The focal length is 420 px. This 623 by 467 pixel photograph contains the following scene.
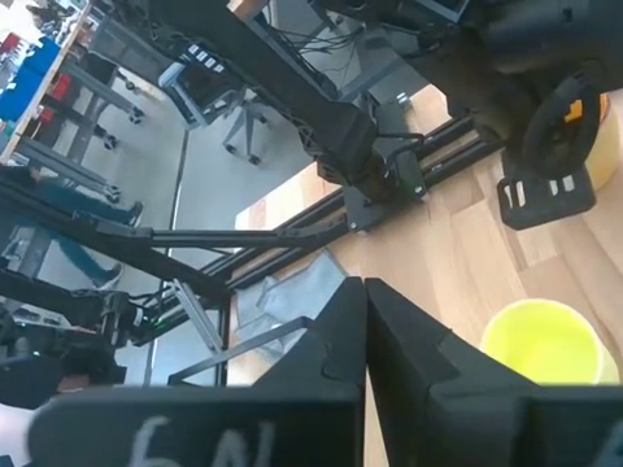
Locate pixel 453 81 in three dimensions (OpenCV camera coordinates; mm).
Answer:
(88, -94, 258)

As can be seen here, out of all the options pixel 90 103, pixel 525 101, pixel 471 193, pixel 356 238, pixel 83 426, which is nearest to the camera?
pixel 83 426

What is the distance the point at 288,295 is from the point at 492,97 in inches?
17.53

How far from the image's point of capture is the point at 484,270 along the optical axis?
1.532ft

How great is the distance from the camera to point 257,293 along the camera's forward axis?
2.314 feet

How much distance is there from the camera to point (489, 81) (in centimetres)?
25.5

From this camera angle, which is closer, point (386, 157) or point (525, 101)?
point (525, 101)

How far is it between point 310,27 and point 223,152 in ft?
3.389

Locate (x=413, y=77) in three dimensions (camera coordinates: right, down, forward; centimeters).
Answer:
(46.3, -71.0, 189.7)

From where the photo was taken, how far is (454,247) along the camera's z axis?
1.659 ft

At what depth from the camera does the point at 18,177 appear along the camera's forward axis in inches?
22.54

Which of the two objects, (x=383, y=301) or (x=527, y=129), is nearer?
(x=383, y=301)

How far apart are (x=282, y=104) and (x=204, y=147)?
304.3 centimetres

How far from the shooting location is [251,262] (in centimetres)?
74.1

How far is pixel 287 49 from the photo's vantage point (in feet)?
6.306

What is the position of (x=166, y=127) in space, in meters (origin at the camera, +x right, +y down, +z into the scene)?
(-1.442, -1.055, 4.202)

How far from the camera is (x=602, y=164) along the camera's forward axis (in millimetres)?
389

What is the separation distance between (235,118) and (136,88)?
2.321 m

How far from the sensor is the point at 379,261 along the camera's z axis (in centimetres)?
57.4

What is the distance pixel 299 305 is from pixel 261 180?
194.5 cm

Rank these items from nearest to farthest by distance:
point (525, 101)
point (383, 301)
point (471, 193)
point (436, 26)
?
point (383, 301)
point (436, 26)
point (525, 101)
point (471, 193)

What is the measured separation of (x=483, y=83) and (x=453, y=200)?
0.297 meters

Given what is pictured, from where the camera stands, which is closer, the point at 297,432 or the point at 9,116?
the point at 297,432
